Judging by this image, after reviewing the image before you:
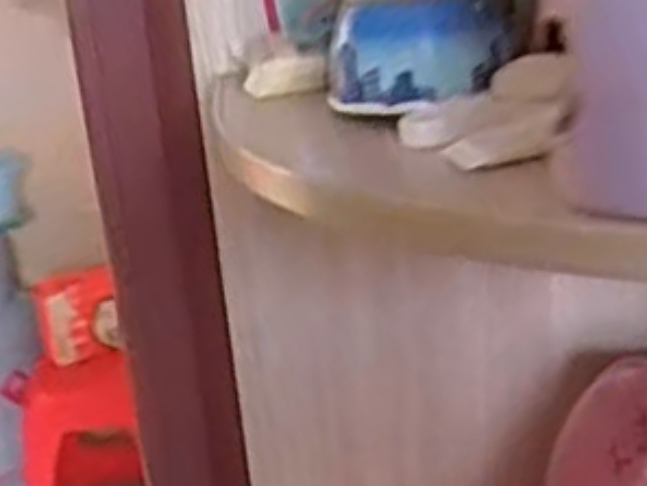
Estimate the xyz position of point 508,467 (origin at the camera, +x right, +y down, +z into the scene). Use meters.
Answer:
(0.129, 0.157, 0.904)

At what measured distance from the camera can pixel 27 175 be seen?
259.6 cm

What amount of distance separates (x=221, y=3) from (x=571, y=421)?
1.138 ft

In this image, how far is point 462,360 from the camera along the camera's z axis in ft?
2.91

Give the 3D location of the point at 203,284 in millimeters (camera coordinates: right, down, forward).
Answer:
(-83, 29, 889)

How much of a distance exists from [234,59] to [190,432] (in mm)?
283

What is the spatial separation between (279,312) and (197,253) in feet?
0.23

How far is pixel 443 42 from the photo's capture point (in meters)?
0.63

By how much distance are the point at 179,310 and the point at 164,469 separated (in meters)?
0.13

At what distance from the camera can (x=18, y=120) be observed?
2.55 meters

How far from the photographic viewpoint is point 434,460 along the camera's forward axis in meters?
0.92

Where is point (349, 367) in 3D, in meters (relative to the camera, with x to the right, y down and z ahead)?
(0.018, 0.087, 0.905)

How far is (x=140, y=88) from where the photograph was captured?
838 millimetres

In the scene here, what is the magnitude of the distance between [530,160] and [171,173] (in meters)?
0.40

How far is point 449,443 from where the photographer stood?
91.2 centimetres

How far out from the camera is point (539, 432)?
0.89m

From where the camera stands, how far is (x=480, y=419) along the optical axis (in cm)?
90.2
